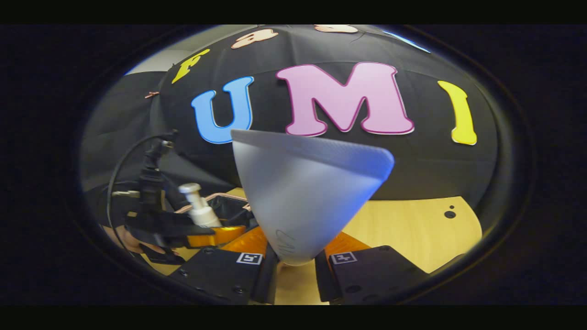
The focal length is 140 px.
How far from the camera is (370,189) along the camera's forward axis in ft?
0.148

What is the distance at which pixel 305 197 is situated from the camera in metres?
0.051

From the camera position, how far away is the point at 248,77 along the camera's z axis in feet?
1.079

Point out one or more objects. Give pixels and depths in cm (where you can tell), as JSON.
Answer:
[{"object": "pump bottle", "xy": [199, 211]}, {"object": "table", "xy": [412, 229]}, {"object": "suitcase", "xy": [227, 204]}, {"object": "frosted white tube", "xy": [307, 192], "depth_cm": 5.0}]

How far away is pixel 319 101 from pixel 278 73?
0.570 ft

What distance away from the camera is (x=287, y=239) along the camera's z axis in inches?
2.65

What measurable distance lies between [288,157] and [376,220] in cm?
43.2

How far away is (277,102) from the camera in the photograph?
0.364 m

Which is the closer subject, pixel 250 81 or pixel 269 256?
pixel 269 256

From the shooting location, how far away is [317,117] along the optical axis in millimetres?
352

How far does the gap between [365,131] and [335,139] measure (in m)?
0.094

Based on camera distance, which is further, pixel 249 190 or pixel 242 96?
pixel 242 96

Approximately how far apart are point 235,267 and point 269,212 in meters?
0.044

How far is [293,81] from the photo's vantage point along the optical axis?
1.012ft

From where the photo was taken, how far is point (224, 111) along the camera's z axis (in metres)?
0.426

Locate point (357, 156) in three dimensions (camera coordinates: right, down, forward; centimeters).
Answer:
(2.0, -0.7, 4.1)

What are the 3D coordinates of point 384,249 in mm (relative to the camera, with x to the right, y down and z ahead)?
(61, 56, 64)
